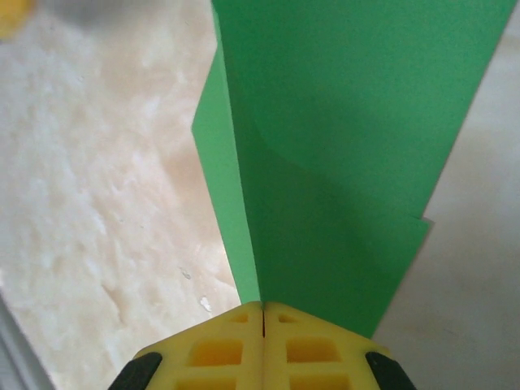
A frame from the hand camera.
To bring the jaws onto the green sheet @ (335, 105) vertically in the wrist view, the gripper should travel 5.5 cm up.
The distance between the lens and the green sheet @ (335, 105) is 10.1 cm.
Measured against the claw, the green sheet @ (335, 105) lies right.
